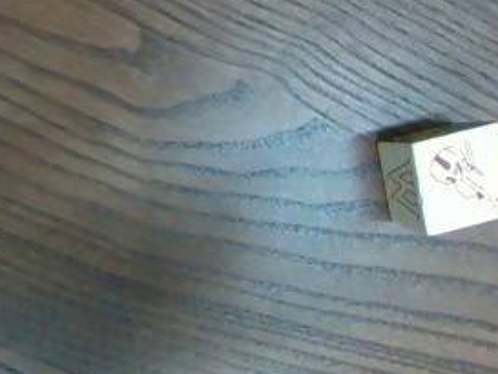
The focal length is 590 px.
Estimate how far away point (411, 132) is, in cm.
21.6
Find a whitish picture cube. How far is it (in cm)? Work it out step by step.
Location: (444, 163)
Edge pixels: (437, 127), (457, 229)
Size in the image = √((457 − 437)² + (229 − 127)²) = 104 px
Physical size ≈ 3.3 cm
Depth = focal length × physical size ÷ size in the image = 590 × 3.3 ÷ 104 = 18.7 cm
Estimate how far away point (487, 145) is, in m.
0.19
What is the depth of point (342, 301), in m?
0.22
